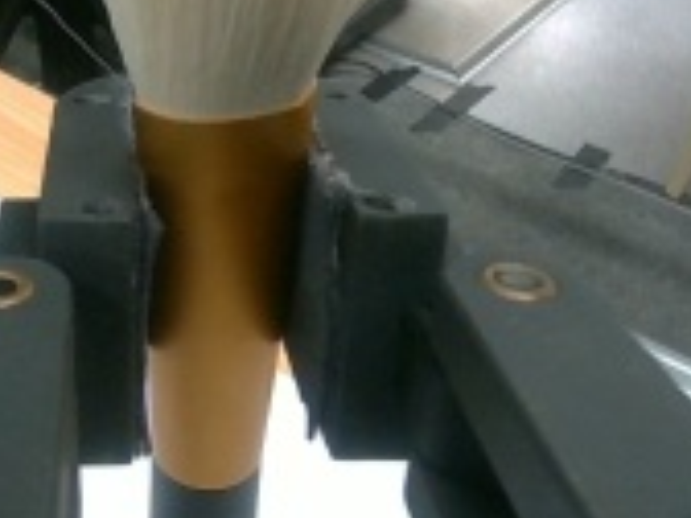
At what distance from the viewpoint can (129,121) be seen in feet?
0.325

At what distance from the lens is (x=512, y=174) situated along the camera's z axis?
5.264ft

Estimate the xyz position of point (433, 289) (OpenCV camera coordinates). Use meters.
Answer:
(0.008, 0.003, 0.086)

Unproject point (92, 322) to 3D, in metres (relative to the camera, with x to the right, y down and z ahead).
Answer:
(-0.024, 0.006, 0.082)

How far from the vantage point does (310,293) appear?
0.312 feet

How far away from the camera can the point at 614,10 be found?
203.7cm

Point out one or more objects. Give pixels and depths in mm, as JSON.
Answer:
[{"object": "brush", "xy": [215, 285], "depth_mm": 98}]

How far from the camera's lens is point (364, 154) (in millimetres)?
96

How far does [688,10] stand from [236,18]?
2156 mm

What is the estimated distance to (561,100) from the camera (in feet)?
5.827

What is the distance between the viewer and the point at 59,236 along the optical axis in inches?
3.07

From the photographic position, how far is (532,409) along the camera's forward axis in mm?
67

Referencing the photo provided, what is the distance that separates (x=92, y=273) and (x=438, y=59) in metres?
1.828

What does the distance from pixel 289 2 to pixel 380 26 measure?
74.99 inches

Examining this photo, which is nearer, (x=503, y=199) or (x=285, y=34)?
(x=285, y=34)

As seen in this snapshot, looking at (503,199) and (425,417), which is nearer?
(425,417)

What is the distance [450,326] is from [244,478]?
0.165 feet

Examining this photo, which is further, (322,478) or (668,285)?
(668,285)
